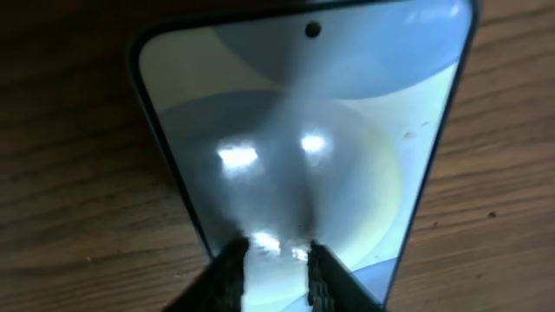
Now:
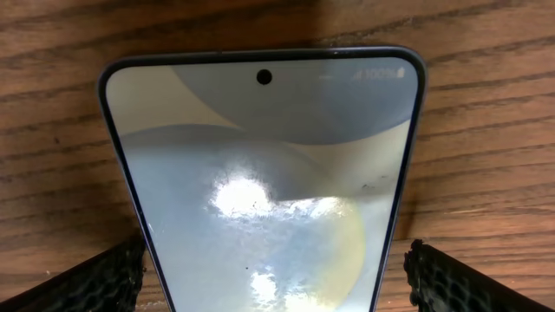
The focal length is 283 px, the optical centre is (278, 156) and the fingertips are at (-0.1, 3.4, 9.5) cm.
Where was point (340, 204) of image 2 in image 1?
[382, 155]
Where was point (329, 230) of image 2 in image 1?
[371, 182]
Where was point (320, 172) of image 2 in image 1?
[366, 126]
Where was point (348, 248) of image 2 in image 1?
[386, 196]
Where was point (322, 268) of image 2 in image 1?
[361, 217]
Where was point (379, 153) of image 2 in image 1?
[425, 100]
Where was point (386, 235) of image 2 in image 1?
[421, 178]
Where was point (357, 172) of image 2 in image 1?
[402, 121]
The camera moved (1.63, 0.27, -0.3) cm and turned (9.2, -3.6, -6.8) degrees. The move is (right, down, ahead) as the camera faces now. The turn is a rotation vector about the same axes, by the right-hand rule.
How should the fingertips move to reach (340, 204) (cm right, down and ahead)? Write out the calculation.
In image 1: (382, 155)
Lens distortion: small
With the camera's turn undone = (382, 155) rotated by (-9.2, 3.6, 6.8) degrees = (401, 215)
Disparity in x = 401 - 340 = 61 px
Pixels from centre = 401 - 278 = 123 px
Depth = (focal length * move right - pixels from centre * move ahead) / disparity = (283 * 1.63 - 123 * (-0.3)) / 61 = (461.29 - (-36.9)) / 61 = 498.19 / 61 = 8.2 cm
Right of the camera = (x - centre x) * depth / focal length = (340 - 278) * 8.2 / 283 = 1.8 cm
Down from the camera = (y - centre y) * depth / focal length = (204 - 156) * 8.2 / 283 = 1.4 cm
Offset = (right, down, depth) - fingertips = (1.8, 1.4, 8.2) - (-0.1, 3.4, 9.5) = (1.9, -2.0, -1.3) cm
Between the fingers? no
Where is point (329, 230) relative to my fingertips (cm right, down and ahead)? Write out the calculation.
In image 1: (371, 182)
Lens distortion: small
With the camera's turn undone = (371, 182) rotated by (-9.2, 3.6, 6.8) degrees = (388, 243)
Disparity in x = 388 - 329 = 59 px
Pixels from centre = 388 - 278 = 110 px
Depth = (focal length * move right - pixels from centre * move ahead) / disparity = (283 * 1.63 - 110 * (-0.3)) / 59 = (461.29 - (-33)) / 59 = 494.29 / 59 = 8.4 cm
Right of the camera = (x - centre x) * depth / focal length = (329 - 278) * 8.4 / 283 = 1.5 cm
Down from the camera = (y - centre y) * depth / focal length = (230 - 156) * 8.4 / 283 = 2.2 cm
Offset = (right, down, depth) - fingertips = (1.5, 2.2, 8.4) - (-0.1, 3.4, 9.5) = (1.6, -1.2, -1.1) cm
Between the fingers? maybe
